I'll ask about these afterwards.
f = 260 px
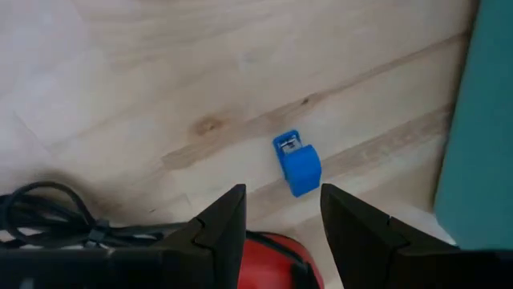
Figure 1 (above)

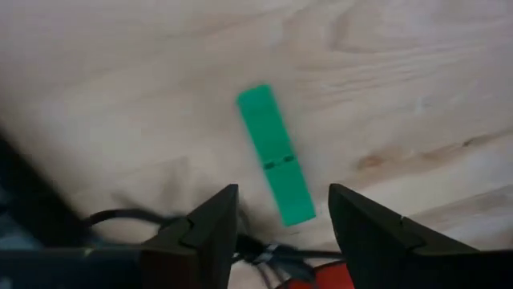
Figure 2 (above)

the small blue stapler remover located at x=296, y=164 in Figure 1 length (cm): 4
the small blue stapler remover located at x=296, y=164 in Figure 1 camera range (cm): 14
